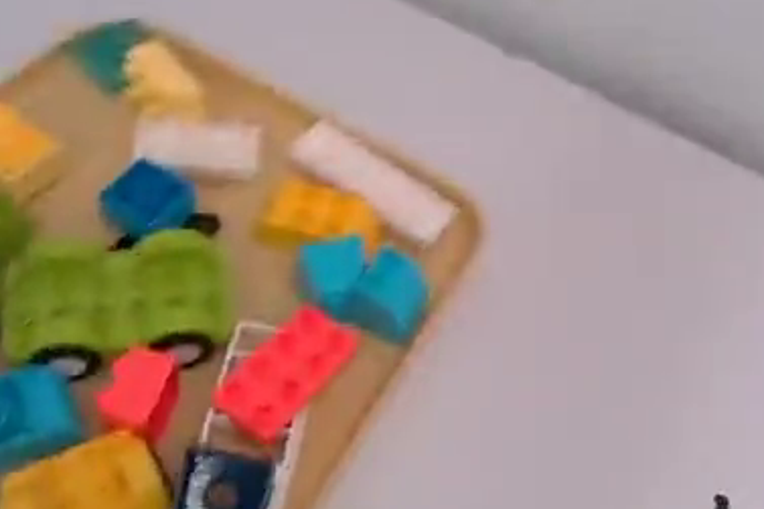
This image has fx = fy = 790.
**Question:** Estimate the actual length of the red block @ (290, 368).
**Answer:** Probably 6.3 cm.

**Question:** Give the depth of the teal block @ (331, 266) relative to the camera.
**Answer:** 37.7 cm or so.

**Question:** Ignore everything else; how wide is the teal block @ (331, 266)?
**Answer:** It's about 3.0 cm across.

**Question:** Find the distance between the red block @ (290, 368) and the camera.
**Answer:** 34.8 cm, roughly.

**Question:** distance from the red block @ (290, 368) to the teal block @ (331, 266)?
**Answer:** Somewhere around 5.5 cm.

